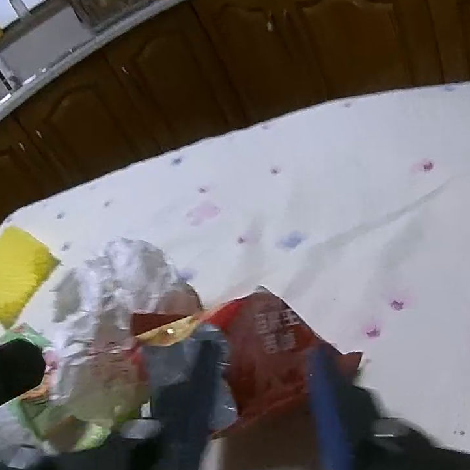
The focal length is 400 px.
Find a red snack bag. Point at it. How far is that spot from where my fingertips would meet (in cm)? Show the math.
Where the fingertips would meet: pixel (263, 360), depth ≈ 12.9 cm
Red snack bag: pixel (273, 344), depth ≈ 13.9 cm
Ahead = object depth − fingertip depth = 13.9 − 12.9 = 1.0 cm
Right of the fingertips ≈ 0.3 cm
Down from the fingertips ≈ -0.3 cm
Distance = √(ahead² + right² + down²) = √(1.0² + 0.3² + (-0.3)²) = 1.1 cm
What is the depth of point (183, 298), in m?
0.188
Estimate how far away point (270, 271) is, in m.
0.235
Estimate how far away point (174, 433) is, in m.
0.083
